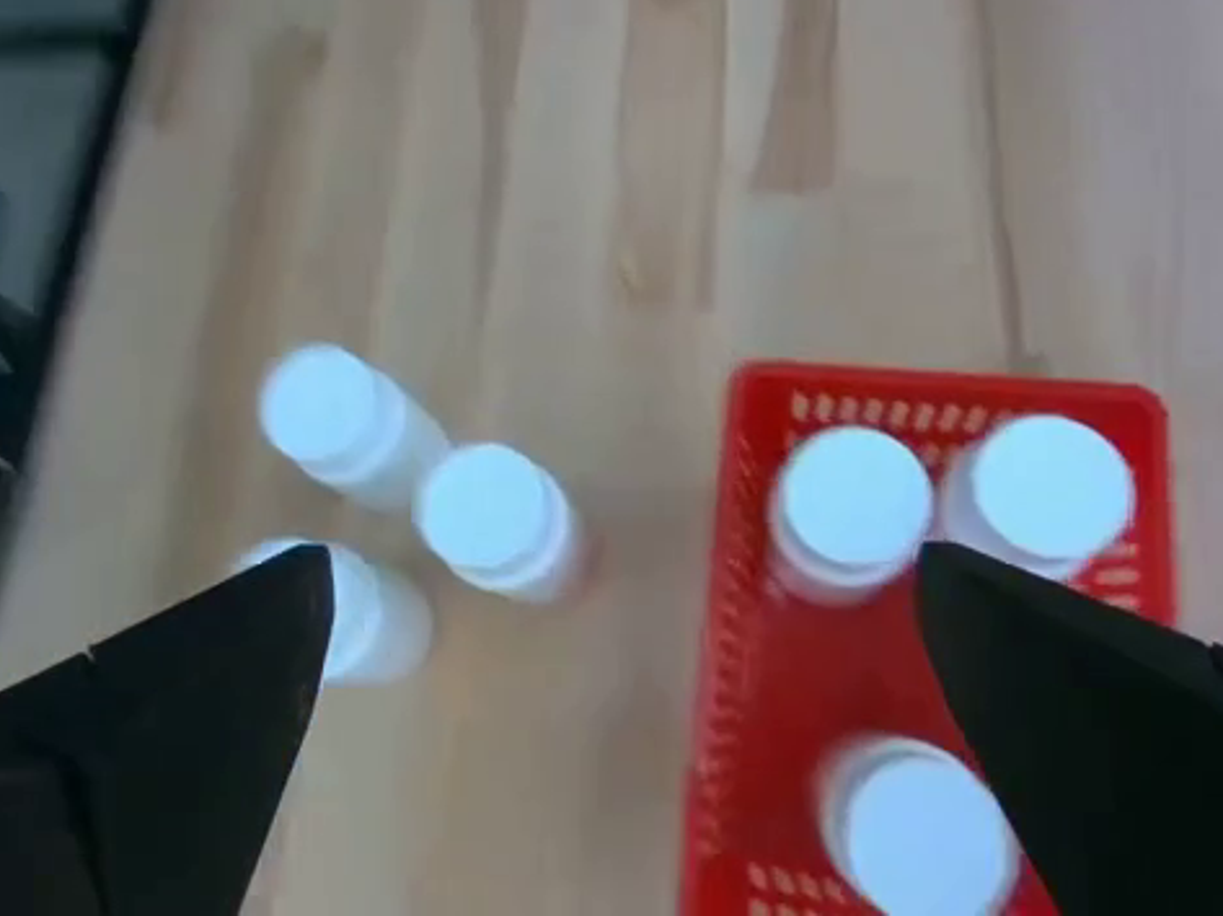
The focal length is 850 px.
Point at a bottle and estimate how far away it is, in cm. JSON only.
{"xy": [345, 423], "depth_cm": 24.5}
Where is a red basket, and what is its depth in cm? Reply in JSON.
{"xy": [815, 674], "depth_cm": 26.4}
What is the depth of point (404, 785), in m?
0.28
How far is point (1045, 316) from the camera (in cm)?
28.6
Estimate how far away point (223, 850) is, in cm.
7.8
